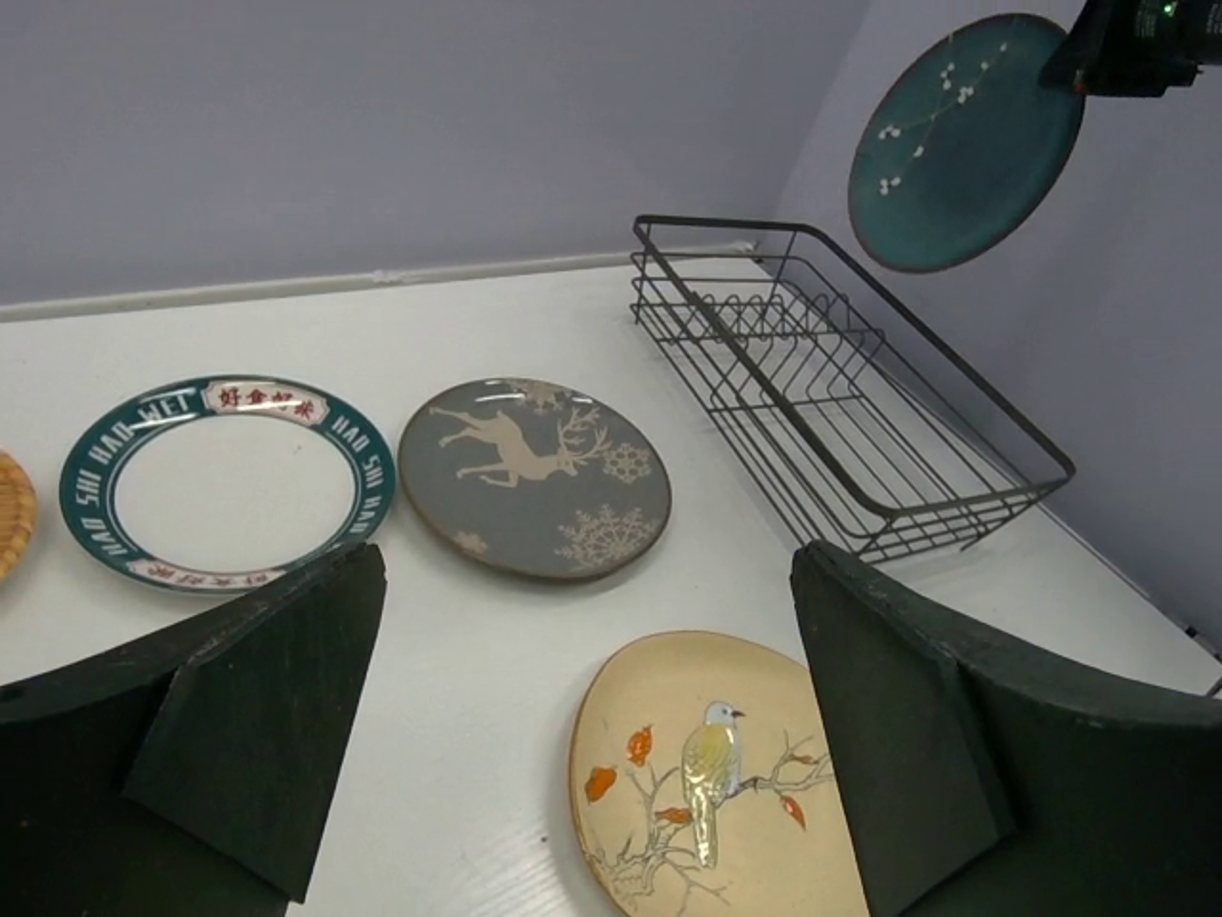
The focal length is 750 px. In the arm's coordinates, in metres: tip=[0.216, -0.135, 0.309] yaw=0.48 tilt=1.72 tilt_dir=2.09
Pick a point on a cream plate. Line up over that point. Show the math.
Cream plate: pixel (716, 776)
Going straight down, the gripper lands: below the picture
Error right in the picture ≈ 0.152 m
Error up in the picture ≈ 0.110 m
Picture right, in the arm's axes = (cos(yaw), sin(yaw)) = (cos(0.48), sin(0.48)) = (0.887, 0.462)
Picture up, in the arm's axes = (-sin(yaw), cos(yaw)) = (-0.462, 0.887)
Move = error right · picture right + error up · picture up = 0.152 · (0.887, 0.462) + 0.110 · (-0.462, 0.887) = (0.084, 0.168) m
Goal = tip + move = (0.216, -0.135) + (0.084, 0.168) = (0.300, 0.033) m
Length of the move = √(0.084² + 0.168²) = 0.188 m
Lined up before moving (within 0.02 m)? 0.188 ≥ 0.02, so no
